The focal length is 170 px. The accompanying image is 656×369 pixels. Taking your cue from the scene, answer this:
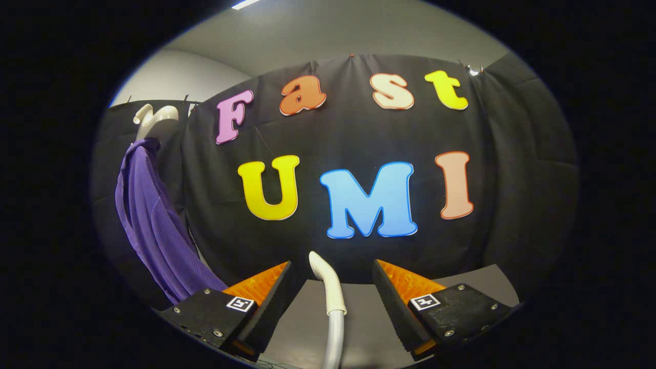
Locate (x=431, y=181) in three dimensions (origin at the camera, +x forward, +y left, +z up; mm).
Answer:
(555, -369, 41)

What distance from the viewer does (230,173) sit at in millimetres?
730

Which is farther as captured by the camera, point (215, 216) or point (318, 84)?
point (215, 216)

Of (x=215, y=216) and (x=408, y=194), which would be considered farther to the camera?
(x=215, y=216)

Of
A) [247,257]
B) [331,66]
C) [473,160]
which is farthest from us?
[247,257]

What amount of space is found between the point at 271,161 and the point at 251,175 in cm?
12.6

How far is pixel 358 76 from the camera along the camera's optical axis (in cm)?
57.4

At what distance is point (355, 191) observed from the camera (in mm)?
626

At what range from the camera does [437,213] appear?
561 millimetres

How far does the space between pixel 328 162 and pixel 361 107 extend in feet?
0.952

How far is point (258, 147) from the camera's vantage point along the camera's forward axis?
69.6 cm

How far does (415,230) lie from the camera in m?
0.584

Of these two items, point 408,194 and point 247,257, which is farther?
point 247,257

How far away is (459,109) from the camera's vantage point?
0.474 m

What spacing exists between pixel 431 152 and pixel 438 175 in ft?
0.340

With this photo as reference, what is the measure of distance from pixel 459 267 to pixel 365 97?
976 mm

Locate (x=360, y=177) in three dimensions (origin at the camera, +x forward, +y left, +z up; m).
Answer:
(0.617, -0.102, 0.058)

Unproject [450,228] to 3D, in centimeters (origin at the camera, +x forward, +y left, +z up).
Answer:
(55.1, -48.3, -17.7)

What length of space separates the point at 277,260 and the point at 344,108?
2.734 feet

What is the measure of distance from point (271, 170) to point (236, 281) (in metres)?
0.781

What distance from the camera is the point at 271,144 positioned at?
684 millimetres

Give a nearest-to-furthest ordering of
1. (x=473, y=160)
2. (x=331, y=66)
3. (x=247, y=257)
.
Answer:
(x=473, y=160), (x=331, y=66), (x=247, y=257)

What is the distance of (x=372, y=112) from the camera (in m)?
0.580
